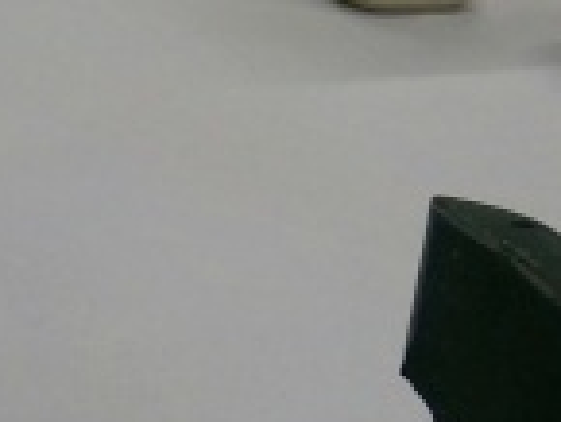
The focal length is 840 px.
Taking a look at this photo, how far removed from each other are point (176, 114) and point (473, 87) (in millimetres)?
128

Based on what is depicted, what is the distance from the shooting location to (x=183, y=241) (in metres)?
0.222

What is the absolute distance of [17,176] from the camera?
22.6 cm

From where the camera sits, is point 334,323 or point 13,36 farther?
point 13,36

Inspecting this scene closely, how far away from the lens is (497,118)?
328 mm

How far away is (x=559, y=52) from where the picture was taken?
395mm

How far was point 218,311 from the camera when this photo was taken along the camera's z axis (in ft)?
0.668

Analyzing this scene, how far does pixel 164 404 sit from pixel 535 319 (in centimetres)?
10.2

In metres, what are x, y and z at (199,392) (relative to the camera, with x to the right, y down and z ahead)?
(-0.018, 0.040, 0.181)

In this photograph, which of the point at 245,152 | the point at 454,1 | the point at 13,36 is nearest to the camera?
the point at 245,152

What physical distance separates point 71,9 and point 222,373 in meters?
0.186

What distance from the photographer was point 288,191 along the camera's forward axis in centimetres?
25.5

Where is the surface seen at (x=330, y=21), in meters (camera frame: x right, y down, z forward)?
(0.018, -0.077, 0.366)

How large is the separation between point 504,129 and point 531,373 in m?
0.240

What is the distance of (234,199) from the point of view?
0.800 feet

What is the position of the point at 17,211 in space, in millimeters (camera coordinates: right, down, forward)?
(-69, 0, 214)

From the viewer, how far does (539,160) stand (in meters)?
0.310

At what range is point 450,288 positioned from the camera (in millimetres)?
106

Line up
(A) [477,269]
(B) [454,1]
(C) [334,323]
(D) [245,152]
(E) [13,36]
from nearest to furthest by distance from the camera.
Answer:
(A) [477,269]
(C) [334,323]
(D) [245,152]
(E) [13,36]
(B) [454,1]

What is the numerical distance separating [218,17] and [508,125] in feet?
0.381

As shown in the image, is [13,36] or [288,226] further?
[13,36]
